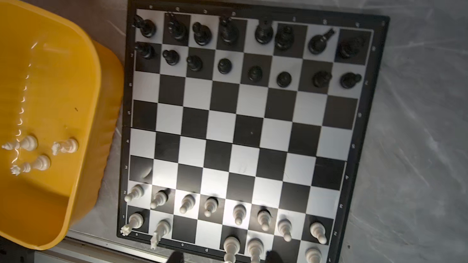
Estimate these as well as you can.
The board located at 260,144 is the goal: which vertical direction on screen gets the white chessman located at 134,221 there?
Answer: up
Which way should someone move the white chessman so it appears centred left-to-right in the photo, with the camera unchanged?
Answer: right
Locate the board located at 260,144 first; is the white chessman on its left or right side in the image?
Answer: left
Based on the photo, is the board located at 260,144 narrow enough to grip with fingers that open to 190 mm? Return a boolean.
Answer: False
